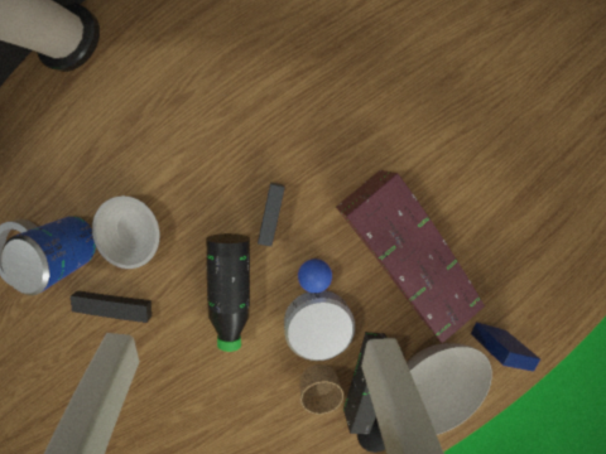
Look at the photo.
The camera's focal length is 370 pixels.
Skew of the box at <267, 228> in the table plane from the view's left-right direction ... 77 deg
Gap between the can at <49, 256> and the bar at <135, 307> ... 1.5 inches
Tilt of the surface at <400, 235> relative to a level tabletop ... 0 deg
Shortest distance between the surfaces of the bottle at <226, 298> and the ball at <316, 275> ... 2.2 inches
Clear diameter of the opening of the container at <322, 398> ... 2.0 inches
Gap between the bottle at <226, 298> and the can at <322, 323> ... 1.7 inches
